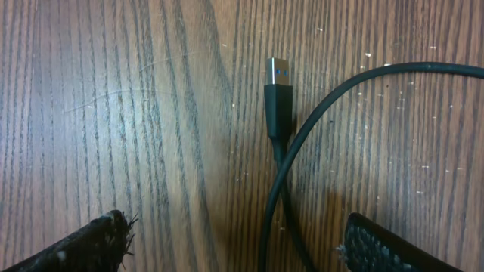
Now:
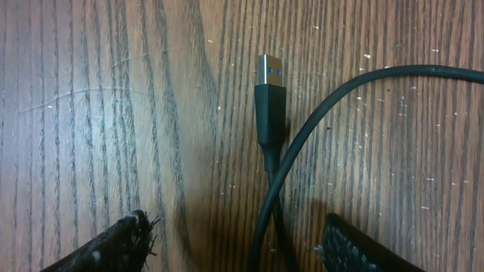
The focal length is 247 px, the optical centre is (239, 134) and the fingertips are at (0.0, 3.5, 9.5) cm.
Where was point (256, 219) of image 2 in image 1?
[266, 202]
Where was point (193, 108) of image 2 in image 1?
[210, 105]
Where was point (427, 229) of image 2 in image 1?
[421, 211]
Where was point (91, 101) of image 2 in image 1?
[123, 101]
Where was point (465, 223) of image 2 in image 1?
[457, 206]
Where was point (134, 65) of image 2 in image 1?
[159, 69]
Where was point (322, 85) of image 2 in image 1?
[326, 83]
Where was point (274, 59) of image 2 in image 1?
[281, 61]
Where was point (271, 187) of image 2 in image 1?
[279, 174]
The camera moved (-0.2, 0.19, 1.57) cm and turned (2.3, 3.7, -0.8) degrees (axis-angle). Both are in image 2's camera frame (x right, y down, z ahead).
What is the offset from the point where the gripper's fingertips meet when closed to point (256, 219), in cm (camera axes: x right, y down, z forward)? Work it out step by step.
Match in image 1: (266, 202)
Lens distortion: small
Without the rotation = (266, 202) rotated by (-2.3, -3.7, 0.8) degrees = (249, 213)
Parallax in x = 249 - 256 = -7 px, too small to triangulate
Estimated depth ~ 11.1 cm
Right of the camera = (x - centre x) * depth / focal length = (256 - 239) * 11.1 / 247 = 0.8 cm
Down from the camera = (y - centre y) * depth / focal length = (219 - 134) * 11.1 / 247 = 3.8 cm
From the fingertips = (right, down, depth) - fingertips = (0.8, 3.8, 11.1) - (0.0, 3.5, 9.5) = (0.8, 0.3, 1.6) cm
Would the fingertips close on that exact spot? maybe
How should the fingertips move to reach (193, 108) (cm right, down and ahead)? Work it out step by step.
Match in image 1: (210, 105)
Lens distortion: small
Without the rotation = (210, 105) rotated by (-2.3, -3.7, 0.8) degrees = (194, 114)
Parallax in y = 114 - 108 = 6 px, too small to triangulate
Estimated depth ~ 11.6 cm
Right of the camera = (x - centre x) * depth / focal length = (193 - 239) * 11.6 / 247 = -2.2 cm
Down from the camera = (y - centre y) * depth / focal length = (108 - 134) * 11.6 / 247 = -1.2 cm
From the fingertips = (right, down, depth) - fingertips = (-2.2, -1.2, 11.6) - (0.0, 3.5, 9.5) = (-2.2, -4.7, 2.1) cm
Would the fingertips close on that exact spot? no
